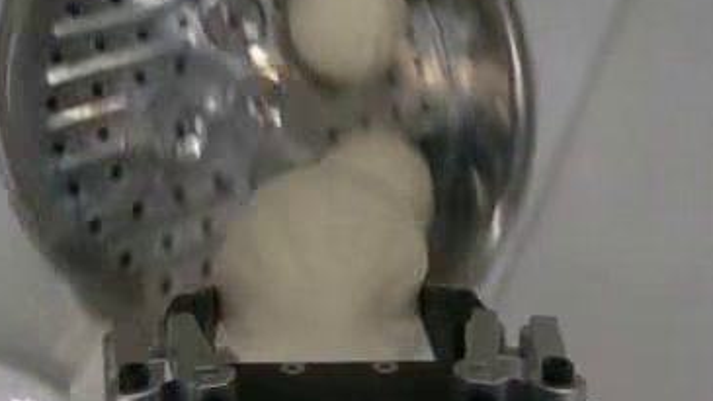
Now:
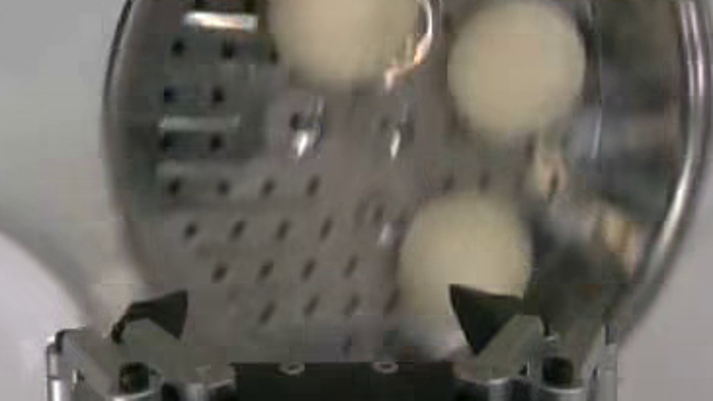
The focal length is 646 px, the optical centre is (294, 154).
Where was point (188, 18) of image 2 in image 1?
[50, 74]
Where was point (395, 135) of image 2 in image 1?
[273, 110]
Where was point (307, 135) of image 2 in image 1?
[196, 137]
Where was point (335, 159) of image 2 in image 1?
[228, 149]
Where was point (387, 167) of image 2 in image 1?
[278, 139]
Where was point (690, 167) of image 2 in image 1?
[514, 38]
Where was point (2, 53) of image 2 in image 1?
out of view
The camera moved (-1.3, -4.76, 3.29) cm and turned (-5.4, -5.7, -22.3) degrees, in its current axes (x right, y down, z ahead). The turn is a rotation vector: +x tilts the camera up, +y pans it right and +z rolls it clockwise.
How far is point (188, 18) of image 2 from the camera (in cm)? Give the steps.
Same point in image 1: (50, 74)
Lens distortion: small
Without the rotation = (50, 74) rotated by (5.4, 5.7, 22.3) degrees = (174, -59)
Parallax in y = -59 - 18 = -77 px
Pixels from centre = -59 - 154 = -213 px
Depth = (focal length × move down - pixels from centre × move ahead) / parallax = (646 × (-4.76) - (-213) × 3.29) / (-77) = (-3074.96 - (-700.77)) / (-77) = -2374.19 / (-77) = 30.8 cm
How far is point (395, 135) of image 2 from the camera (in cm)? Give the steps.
Same point in image 1: (273, 110)
Lens distortion: small
Without the rotation = (273, 110) rotated by (5.4, 5.7, 22.3) degrees = (366, 57)
Parallax in y = 57 - 135 = -78 px
Pixels from centre = 57 - 154 = -97 px
Depth = (focal length × move down - pixels from centre × move ahead) / parallax = (646 × (-4.76) - (-97) × 3.29) / (-78) = (-3074.96 - (-319.13)) / (-78) = -2755.83 / (-78) = 35.3 cm
